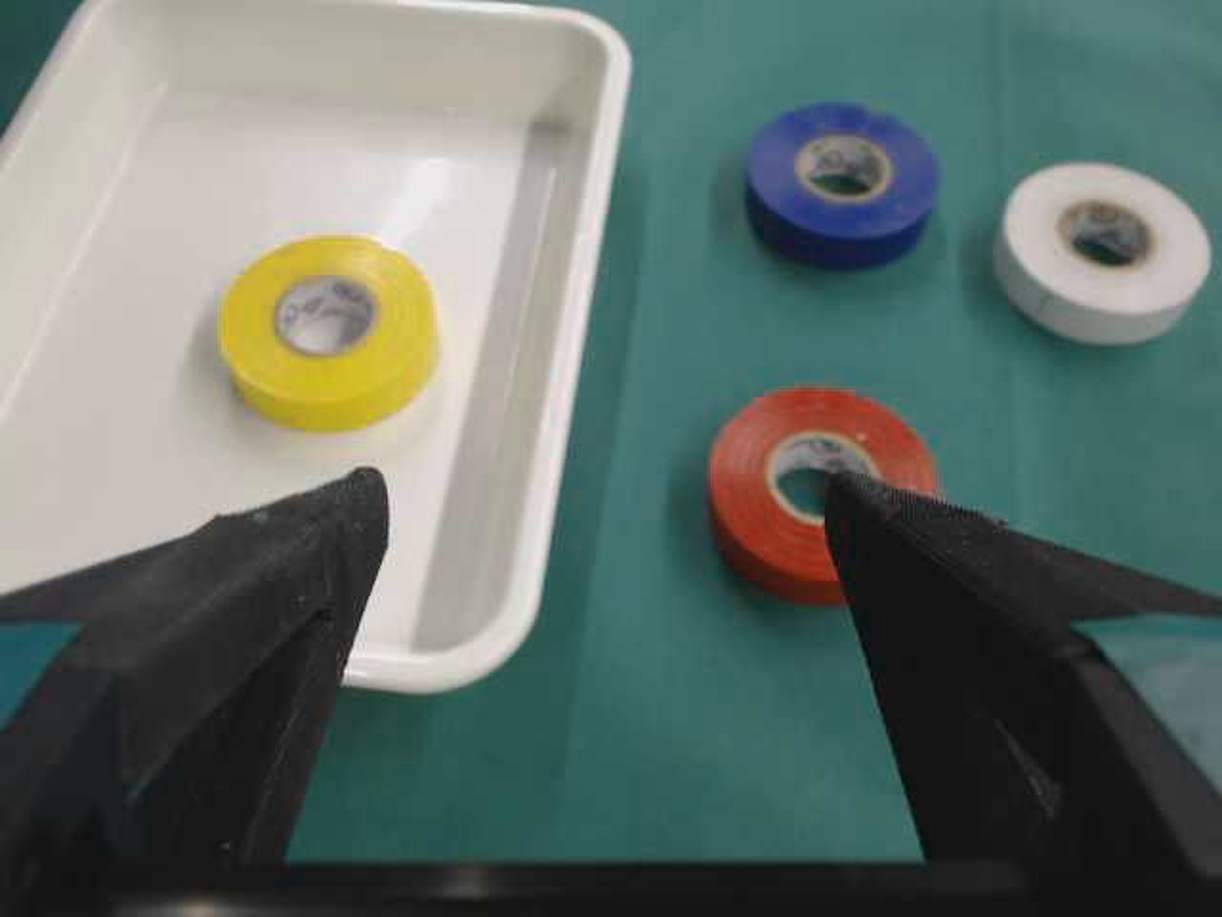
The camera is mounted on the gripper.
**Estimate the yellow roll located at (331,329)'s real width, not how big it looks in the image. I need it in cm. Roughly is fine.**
7 cm.

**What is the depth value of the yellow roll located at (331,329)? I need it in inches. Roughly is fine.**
17 in.

